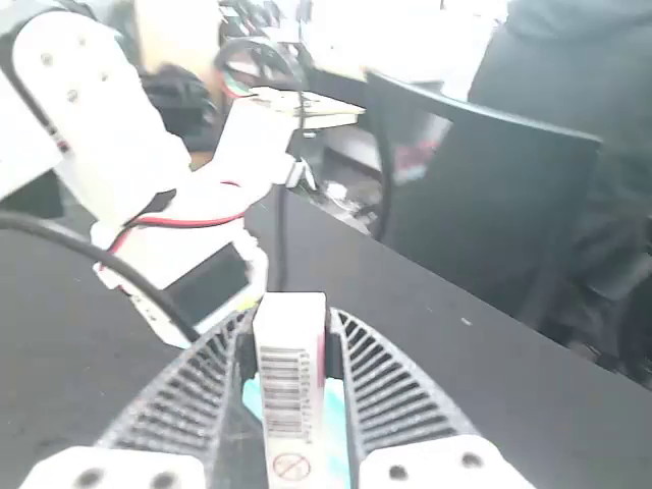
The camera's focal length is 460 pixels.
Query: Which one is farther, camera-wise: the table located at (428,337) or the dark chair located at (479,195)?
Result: the dark chair
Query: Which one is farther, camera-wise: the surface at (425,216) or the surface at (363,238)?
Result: the surface at (425,216)
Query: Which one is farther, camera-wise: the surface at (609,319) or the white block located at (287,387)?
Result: the surface at (609,319)
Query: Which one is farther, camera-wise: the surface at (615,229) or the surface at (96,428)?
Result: the surface at (615,229)
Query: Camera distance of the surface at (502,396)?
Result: roughly 39.8 centimeters
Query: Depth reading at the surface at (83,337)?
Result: roughly 41.0 centimeters
